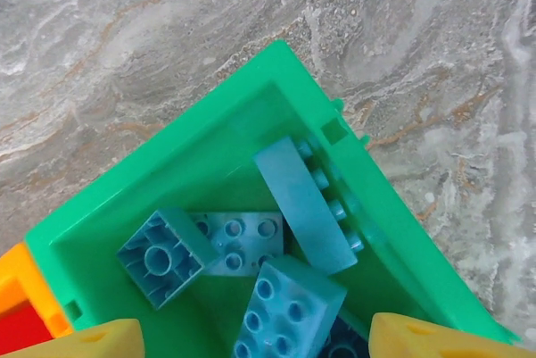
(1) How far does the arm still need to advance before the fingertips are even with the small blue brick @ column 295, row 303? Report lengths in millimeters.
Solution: 35 mm
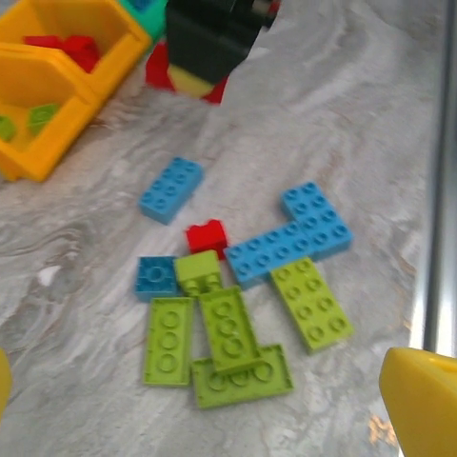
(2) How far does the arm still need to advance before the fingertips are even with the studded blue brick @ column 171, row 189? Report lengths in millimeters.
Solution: 253 mm
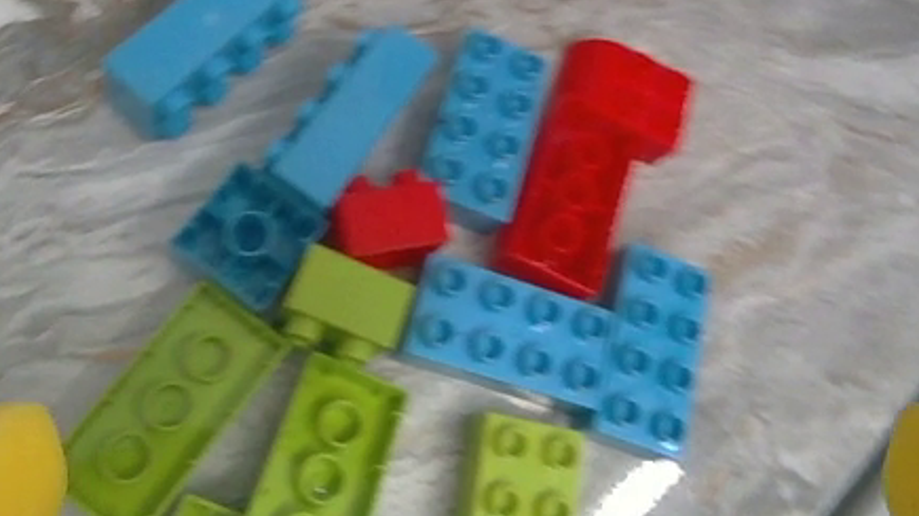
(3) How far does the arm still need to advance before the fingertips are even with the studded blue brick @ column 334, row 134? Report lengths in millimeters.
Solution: 152 mm
